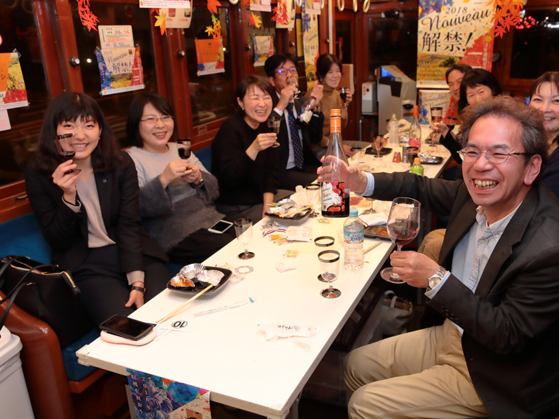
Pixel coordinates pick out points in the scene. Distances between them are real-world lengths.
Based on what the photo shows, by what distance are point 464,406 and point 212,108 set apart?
122 inches

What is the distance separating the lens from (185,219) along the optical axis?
2.77 m

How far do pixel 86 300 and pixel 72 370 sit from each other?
342mm

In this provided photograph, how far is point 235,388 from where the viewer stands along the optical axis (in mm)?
1221

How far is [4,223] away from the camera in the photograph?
217 centimetres

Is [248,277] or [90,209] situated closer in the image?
[248,277]

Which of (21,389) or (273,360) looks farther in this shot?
(21,389)

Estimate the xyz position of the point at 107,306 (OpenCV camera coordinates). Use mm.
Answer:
(-821, 466, 2088)

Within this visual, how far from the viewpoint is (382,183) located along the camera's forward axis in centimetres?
207

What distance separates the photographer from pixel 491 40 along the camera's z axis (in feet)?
16.2

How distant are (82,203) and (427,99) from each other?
4.46m

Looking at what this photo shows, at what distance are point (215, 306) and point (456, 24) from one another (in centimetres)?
489

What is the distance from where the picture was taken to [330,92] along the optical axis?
4.59 meters

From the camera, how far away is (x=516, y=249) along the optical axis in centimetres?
136

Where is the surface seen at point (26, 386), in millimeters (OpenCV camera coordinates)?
(-1120, 783, 1938)

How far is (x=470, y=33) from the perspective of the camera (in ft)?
16.5

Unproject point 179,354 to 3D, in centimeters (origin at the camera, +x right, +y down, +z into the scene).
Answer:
(-32, 46, 139)

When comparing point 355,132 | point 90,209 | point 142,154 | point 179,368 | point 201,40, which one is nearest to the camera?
point 179,368

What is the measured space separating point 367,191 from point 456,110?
3.21 m

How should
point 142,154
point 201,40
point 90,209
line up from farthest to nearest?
point 201,40 → point 142,154 → point 90,209

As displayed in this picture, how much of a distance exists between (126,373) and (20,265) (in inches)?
37.9

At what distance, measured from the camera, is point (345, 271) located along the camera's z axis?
72.0 inches

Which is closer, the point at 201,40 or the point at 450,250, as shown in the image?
the point at 450,250
